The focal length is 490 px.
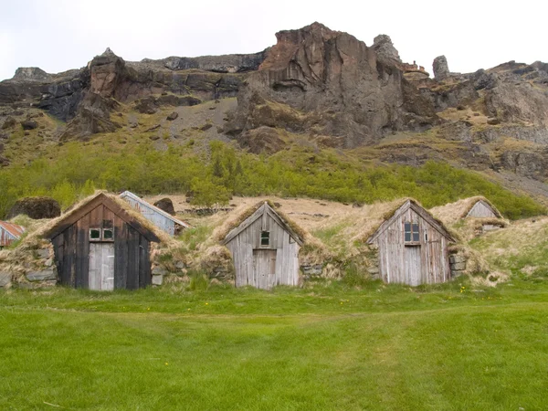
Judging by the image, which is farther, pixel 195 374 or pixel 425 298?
pixel 425 298

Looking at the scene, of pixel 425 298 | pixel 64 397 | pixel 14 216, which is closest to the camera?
pixel 64 397

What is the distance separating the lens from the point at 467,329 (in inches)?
452

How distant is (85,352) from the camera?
10.0 m

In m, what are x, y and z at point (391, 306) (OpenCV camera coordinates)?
(4.61, 3.96, 19.17)

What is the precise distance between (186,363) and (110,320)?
390cm

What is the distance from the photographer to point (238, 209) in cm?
2442

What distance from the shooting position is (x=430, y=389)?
8367 mm

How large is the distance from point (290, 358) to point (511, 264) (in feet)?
67.2

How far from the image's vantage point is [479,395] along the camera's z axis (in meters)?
7.89

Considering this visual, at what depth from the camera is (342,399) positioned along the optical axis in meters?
8.10

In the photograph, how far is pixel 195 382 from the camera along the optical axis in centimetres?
862

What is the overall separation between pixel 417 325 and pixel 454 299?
365 inches

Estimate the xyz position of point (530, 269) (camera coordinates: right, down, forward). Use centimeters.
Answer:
(1319, 331, 2512)

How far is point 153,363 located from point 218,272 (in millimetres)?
12423

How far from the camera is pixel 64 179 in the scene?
239ft

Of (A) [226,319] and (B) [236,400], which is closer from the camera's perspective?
(B) [236,400]

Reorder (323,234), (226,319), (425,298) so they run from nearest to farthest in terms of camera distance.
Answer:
(226,319), (425,298), (323,234)

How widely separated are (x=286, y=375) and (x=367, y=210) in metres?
19.6

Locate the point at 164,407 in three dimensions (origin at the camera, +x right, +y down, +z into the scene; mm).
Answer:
(-1689, 3130, 7551)

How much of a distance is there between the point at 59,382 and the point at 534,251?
25810mm

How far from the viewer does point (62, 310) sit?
14453 millimetres

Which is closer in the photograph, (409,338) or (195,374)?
(195,374)
